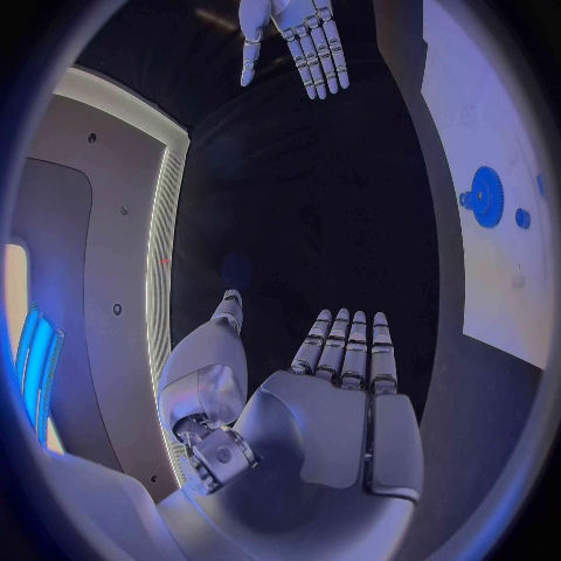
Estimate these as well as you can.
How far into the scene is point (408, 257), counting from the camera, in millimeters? 440
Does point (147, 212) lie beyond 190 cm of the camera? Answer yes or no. no
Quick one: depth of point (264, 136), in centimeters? 80.9
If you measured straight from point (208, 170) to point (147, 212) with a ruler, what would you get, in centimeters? 64.8
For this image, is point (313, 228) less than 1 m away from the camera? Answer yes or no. yes
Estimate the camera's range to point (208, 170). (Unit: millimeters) 1051
